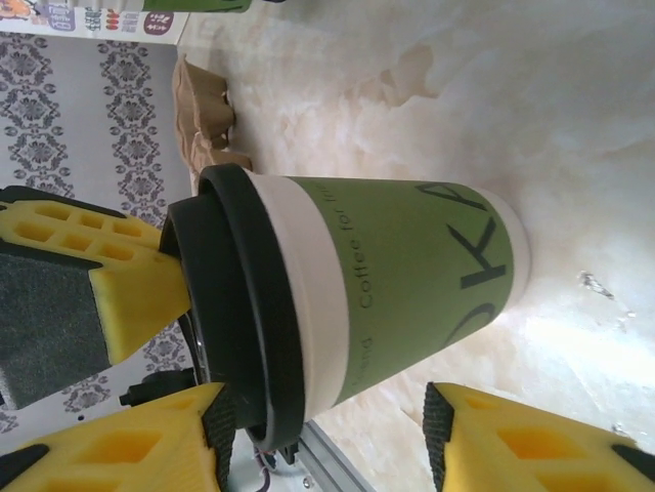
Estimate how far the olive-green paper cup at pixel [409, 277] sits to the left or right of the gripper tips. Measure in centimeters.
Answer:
Maybe 2.3 centimeters right.
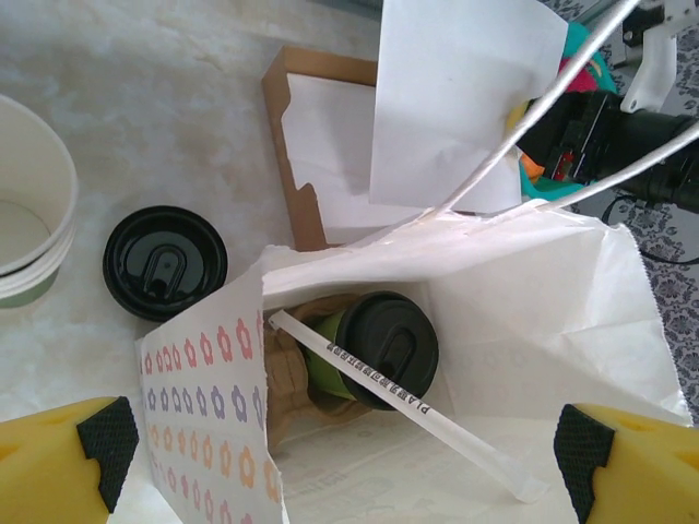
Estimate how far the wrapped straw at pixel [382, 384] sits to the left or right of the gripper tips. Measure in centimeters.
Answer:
Maybe 2.2 centimeters right.
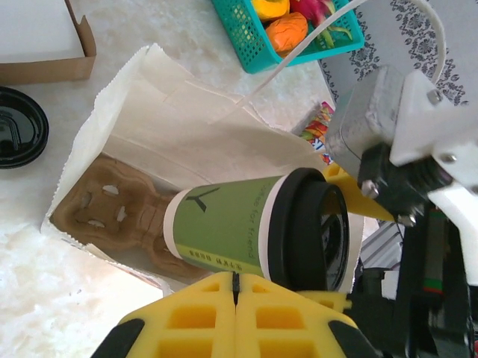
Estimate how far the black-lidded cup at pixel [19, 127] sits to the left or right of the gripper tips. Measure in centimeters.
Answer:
Maybe 25.6 centimeters left.
